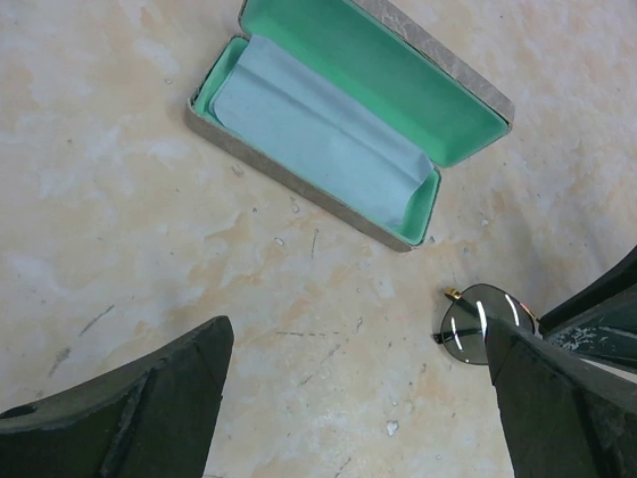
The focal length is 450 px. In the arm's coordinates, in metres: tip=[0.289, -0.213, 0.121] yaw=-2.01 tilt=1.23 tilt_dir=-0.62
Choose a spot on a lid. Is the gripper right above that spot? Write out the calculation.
Lid: pixel (336, 35)
Where the gripper would land: (271, 363)
Gap right in the image ≈ 0.006 m
Gap up in the image ≈ 0.170 m
Image right, in the arm's axes = (cos(yaw), sin(yaw)) = (cos(-2.01), sin(-2.01)) = (-0.425, -0.905)
Image up, in the arm's axes = (-sin(yaw), cos(yaw)) = (0.905, -0.425)
Move = gap right × image right + gap up × image up = 0.006 × (-0.425, -0.905) + 0.170 × (0.905, -0.425) = (0.151, -0.078) m
Target = tip + move = (0.289, -0.213) + (0.151, -0.078) = (0.440, -0.291) m
Distance to move = √(0.151² + (-0.078)²) = 0.170 m
Lined up (within 0.02 m)? 0.170 ≥ 0.02, so no
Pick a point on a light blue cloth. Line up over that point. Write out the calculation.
Light blue cloth: pixel (294, 115)
Where the gripper would land: (271, 363)
Gap right in the image ≈ 0.000 m
Gap up in the image ≈ 0.149 m
Image right, in the arm's axes = (cos(yaw), sin(yaw)) = (cos(-2.01), sin(-2.01)) = (-0.425, -0.905)
Image up, in the arm's axes = (-sin(yaw), cos(yaw)) = (0.905, -0.425)
Move = gap right × image right + gap up × image up = 0.000 × (-0.425, -0.905) + 0.149 × (0.905, -0.425) = (0.135, -0.063) m
Target = tip + move = (0.289, -0.213) + (0.135, -0.063) = (0.424, -0.276) m
Distance to move = √(0.135² + (-0.063)²) = 0.149 m
Lined up to begin with (within 0.02 m)? 0.149 ≥ 0.02, so no
